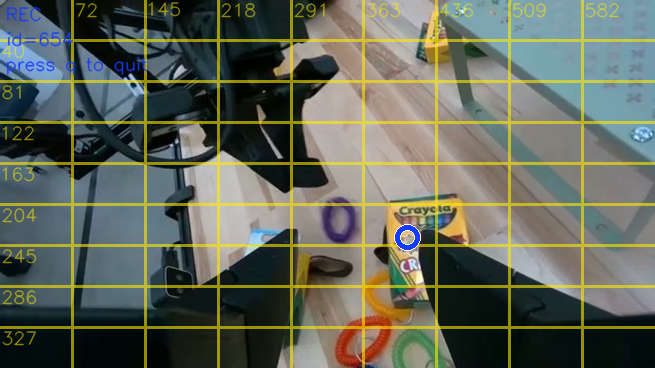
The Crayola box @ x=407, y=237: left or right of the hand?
For alignment with the Crayola box @ x=407, y=237, the direction of travel is right.

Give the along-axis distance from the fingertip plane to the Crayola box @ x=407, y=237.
In the gripper's forward direction, the gap from the tips to the Crayola box @ x=407, y=237 measures 18.0 centimetres.

